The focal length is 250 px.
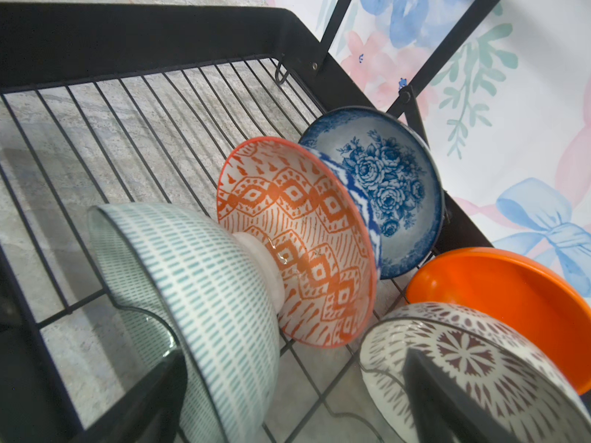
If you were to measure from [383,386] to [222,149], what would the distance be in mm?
222

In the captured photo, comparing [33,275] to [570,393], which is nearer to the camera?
[570,393]

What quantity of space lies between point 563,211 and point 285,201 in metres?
0.30

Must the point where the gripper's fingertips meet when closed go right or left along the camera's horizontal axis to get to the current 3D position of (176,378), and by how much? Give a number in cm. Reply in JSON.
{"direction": "left", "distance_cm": 3.9}

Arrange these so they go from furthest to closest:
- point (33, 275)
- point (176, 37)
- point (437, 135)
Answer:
point (437, 135), point (176, 37), point (33, 275)

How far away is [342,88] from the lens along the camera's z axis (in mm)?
255

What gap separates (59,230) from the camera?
0.533ft

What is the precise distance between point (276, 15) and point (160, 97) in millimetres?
141

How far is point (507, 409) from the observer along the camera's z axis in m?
0.15

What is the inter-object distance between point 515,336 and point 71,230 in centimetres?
26.3

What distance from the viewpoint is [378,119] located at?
0.15 meters

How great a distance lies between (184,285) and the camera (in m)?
0.07

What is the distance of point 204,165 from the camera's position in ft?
0.72

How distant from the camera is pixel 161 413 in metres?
0.08

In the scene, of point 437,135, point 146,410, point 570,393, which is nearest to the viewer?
point 146,410

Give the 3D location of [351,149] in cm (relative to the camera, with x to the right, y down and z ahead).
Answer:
(4.6, -5.6, 20.6)

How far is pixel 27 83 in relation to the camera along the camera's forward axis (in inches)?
6.69

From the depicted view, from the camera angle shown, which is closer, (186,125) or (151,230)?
(151,230)

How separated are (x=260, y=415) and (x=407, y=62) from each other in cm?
35.5

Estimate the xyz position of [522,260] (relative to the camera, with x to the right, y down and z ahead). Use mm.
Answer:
(144, 23, 156)

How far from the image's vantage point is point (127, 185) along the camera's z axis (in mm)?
191

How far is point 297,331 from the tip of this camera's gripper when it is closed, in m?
0.07

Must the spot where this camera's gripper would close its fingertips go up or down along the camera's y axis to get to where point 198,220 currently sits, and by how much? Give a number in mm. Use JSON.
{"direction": "up", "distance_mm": 51}

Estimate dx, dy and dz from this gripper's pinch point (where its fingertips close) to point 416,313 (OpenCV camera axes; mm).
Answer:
(68, -3, 42)

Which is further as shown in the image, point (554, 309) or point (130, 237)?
point (554, 309)

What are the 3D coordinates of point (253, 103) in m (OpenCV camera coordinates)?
(-0.048, -0.125, 0.281)

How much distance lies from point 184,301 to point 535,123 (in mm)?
340
